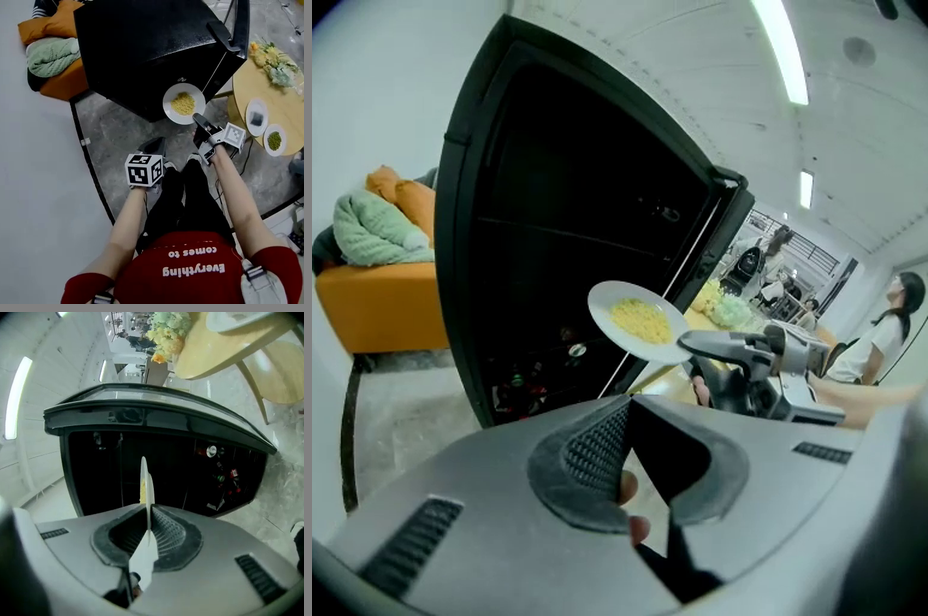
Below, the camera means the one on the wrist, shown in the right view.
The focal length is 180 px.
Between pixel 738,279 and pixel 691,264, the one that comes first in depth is pixel 691,264.
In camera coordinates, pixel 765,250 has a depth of 1.55 m.
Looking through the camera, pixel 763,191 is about 2.87 m away.
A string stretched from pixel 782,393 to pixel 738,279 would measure 2.10 m.
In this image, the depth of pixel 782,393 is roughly 0.11 m.
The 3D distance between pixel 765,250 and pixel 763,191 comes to 2.82 m.
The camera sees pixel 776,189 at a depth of 2.54 m.
